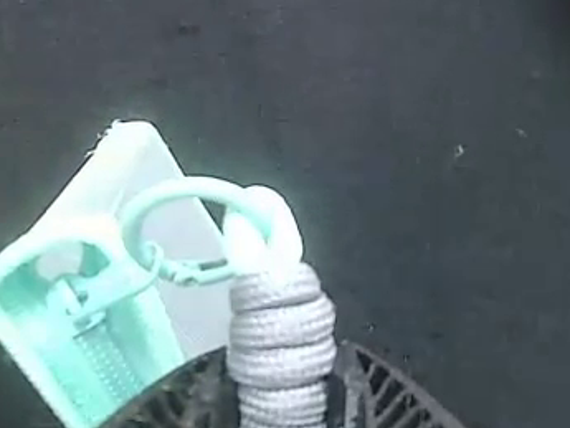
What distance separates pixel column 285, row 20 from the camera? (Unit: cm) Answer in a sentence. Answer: Pixel column 285, row 20 is at a depth of 41.1 cm.
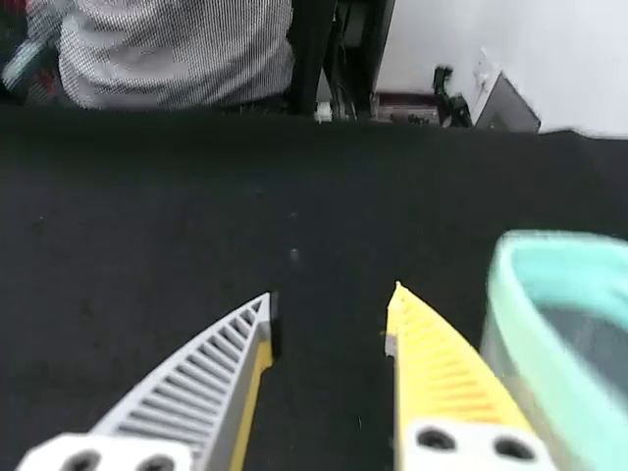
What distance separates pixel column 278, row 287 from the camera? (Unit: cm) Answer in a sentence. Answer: Pixel column 278, row 287 is at a depth of 32.6 cm.
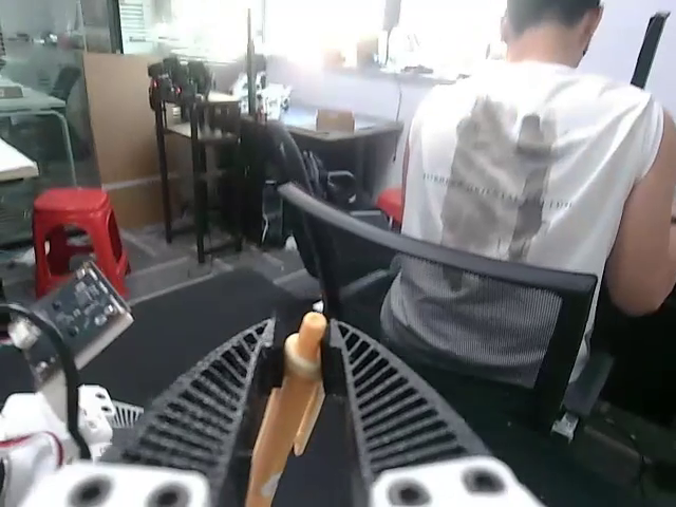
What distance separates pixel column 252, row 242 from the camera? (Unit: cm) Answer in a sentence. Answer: Pixel column 252, row 242 is at a depth of 221.0 cm.
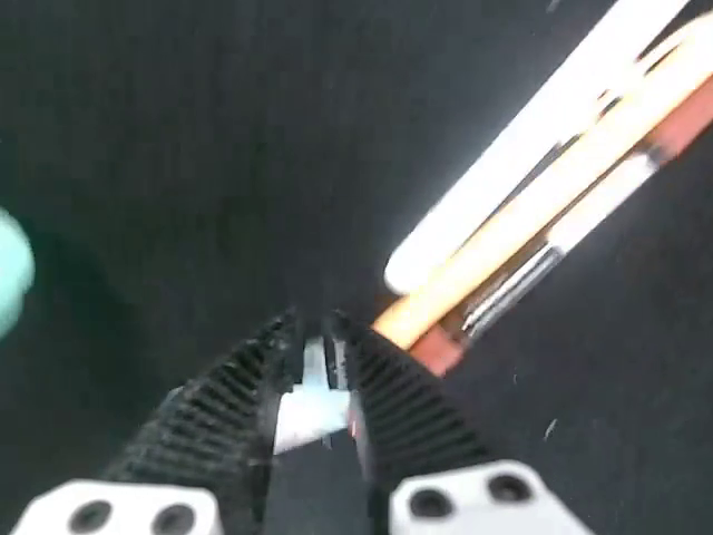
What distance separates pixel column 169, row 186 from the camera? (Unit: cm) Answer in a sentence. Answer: Pixel column 169, row 186 is at a depth of 14.0 cm.
